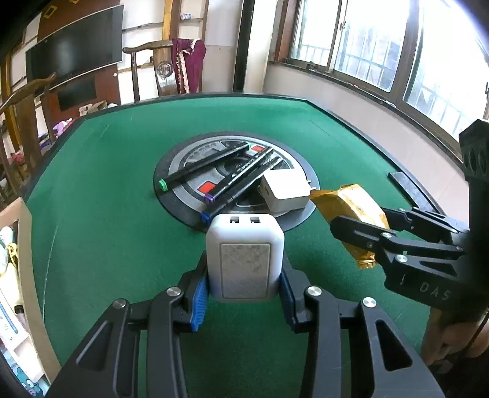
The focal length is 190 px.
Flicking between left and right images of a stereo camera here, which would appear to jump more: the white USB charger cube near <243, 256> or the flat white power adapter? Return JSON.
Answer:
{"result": "the white USB charger cube"}
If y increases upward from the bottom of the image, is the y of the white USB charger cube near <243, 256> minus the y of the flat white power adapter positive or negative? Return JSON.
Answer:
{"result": "negative"}
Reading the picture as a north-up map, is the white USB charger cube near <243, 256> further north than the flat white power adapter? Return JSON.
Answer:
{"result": "no"}
